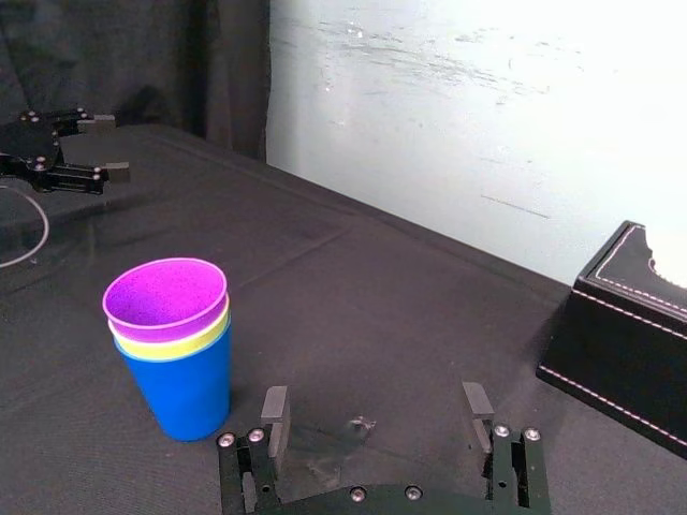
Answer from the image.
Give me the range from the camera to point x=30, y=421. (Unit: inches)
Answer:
That's 10.9 in.
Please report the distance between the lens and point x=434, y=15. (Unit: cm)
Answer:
The depth is 69.2 cm.
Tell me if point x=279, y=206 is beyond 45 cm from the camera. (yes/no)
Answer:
yes
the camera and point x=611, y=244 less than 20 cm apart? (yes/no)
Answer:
no
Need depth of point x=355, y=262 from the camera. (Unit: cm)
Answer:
About 45.9 cm.
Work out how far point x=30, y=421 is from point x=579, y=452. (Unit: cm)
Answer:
Looks like 36.4 cm.
